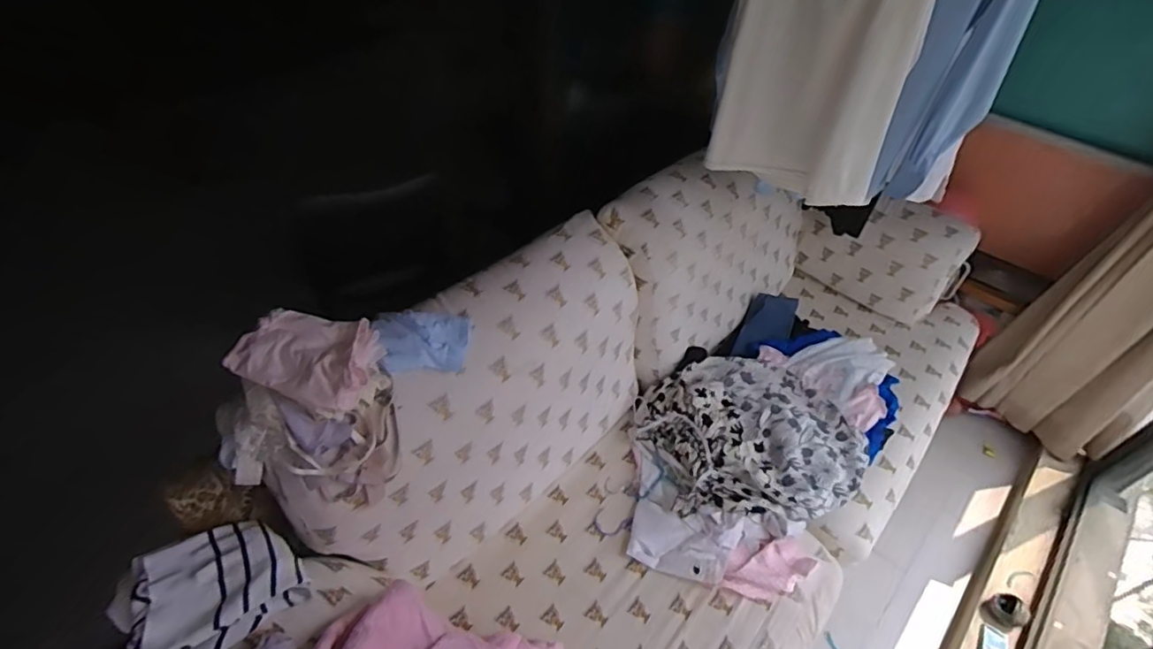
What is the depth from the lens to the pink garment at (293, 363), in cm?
87.4
